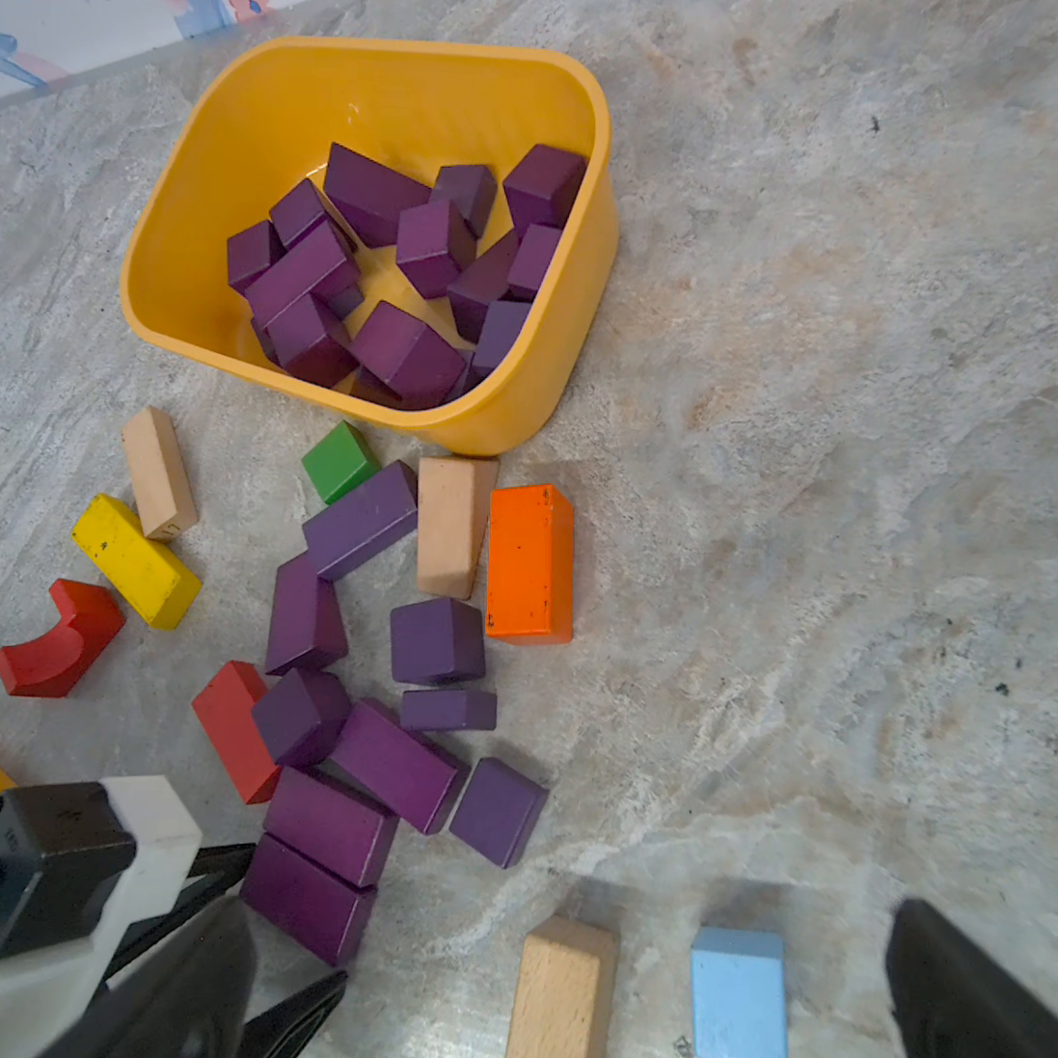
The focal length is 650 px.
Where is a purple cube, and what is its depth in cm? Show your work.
Pixel: (501, 807)
Opposite edges: (463, 795), (532, 830)
Size in pixels = √((532 - 463)² + (830 - 795)²) = 77 px
True size ≈ 3.3 cm
Depth = focal length · true size / size in pixels = 650 · 3.3 / 77 = 27.9 cm
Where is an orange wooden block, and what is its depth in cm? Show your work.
Pixel: (532, 513)
Opposite edges: (528, 643), (531, 486)
Size in pixels = √((531 - 528)² + (643 - 486)²) = 157 px
True size ≈ 6.3 cm
Depth = focal length · true size / size in pixels = 650 · 6.3 / 157 = 26.1 cm
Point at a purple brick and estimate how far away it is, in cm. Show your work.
Pixel: (404, 771)
Opposite edges: (345, 726), (450, 805)
Size in pixels = √((450 - 345)² + (805 - 726)²) = 131 px
True size ≈ 6.3 cm
Depth = focal length · true size / size in pixels = 650 · 6.3 / 131 = 31.3 cm
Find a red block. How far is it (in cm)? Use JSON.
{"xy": [43, 666], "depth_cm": 37.5}
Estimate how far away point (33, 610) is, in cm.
41.3
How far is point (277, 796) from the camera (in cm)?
31.3
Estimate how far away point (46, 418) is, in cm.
45.3
